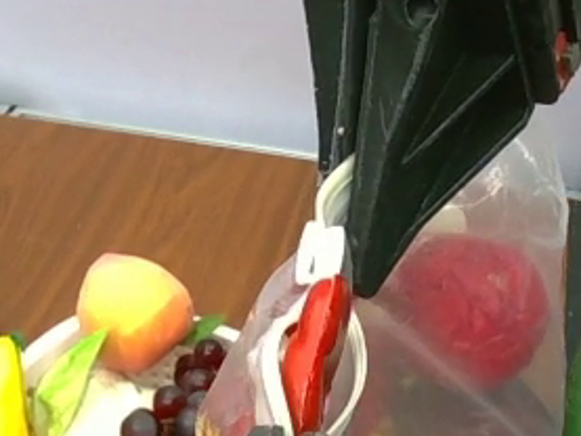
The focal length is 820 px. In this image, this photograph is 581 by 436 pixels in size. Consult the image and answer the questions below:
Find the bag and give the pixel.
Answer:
(491, 411)

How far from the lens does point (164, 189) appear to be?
0.847 meters

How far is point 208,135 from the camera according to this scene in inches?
38.78

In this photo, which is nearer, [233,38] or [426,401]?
[426,401]

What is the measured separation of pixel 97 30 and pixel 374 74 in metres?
0.782

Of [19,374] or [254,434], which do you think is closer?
[254,434]

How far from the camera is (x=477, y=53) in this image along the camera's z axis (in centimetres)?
23.8

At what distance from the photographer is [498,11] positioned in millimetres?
226

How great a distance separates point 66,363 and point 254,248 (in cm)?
30.3

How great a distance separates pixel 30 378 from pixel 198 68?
0.491m

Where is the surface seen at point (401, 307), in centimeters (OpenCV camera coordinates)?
(3.6, 2.9, 26.0)

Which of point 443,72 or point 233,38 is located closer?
point 443,72

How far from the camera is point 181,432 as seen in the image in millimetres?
455

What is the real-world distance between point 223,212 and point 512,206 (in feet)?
1.780

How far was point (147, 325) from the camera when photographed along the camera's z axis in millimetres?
513

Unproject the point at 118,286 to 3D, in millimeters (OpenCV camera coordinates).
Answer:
(-108, 44, 520)

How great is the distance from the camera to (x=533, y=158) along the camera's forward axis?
30.5cm

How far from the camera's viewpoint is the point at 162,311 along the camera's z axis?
1.702ft
